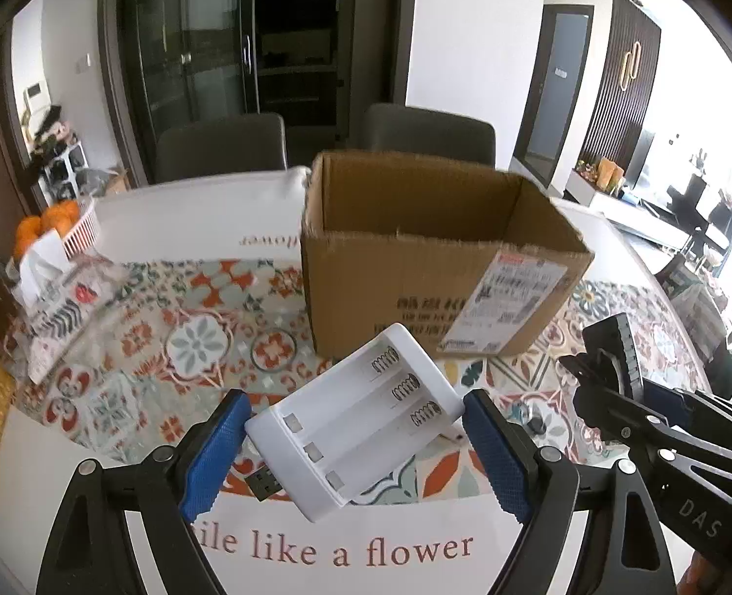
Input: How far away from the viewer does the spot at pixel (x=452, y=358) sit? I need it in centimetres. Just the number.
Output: 30.1
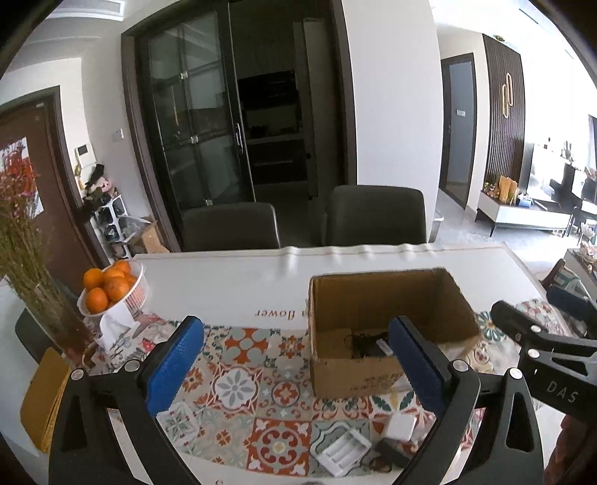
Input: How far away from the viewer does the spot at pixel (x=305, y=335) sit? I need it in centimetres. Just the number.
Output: 44.2
